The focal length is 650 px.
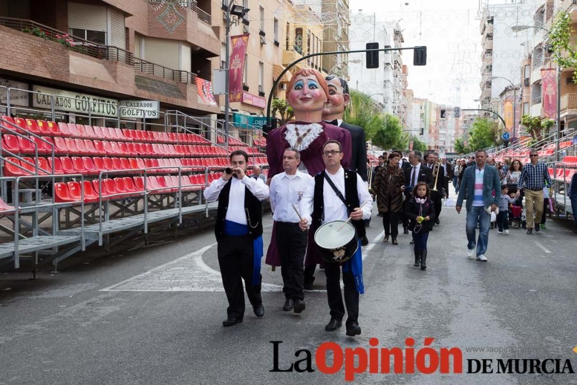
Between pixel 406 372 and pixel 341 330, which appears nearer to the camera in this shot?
pixel 406 372

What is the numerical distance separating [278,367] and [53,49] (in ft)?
56.4

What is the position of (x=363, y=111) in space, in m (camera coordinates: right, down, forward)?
(7.77, -8.34, 66.81)

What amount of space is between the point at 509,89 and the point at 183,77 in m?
57.4

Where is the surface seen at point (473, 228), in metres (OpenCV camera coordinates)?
(3.19, 0.63, 11.17)

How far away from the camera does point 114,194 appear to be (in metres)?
11.9

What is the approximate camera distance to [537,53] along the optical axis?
52031 millimetres

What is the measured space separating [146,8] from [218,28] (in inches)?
223

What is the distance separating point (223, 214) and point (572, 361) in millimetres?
3480

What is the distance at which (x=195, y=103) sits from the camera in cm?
2975

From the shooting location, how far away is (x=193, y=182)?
16.1 metres

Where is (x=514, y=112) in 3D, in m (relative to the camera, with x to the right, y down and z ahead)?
(19.90, -7.06, 57.00)

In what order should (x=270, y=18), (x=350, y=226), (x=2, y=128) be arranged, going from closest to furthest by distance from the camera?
(x=350, y=226), (x=2, y=128), (x=270, y=18)

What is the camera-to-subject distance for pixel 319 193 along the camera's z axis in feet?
20.6

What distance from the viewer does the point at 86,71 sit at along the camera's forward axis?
859 inches

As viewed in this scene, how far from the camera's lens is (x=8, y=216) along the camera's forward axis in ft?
30.6

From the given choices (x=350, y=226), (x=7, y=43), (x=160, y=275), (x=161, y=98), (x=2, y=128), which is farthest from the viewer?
(x=161, y=98)

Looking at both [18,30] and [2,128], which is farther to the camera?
[18,30]

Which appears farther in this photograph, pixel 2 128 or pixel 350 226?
pixel 2 128

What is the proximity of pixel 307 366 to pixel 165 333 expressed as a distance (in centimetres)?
163

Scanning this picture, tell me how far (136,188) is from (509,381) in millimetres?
9832

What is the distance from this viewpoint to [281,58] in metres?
45.5

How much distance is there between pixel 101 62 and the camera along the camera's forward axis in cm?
2294
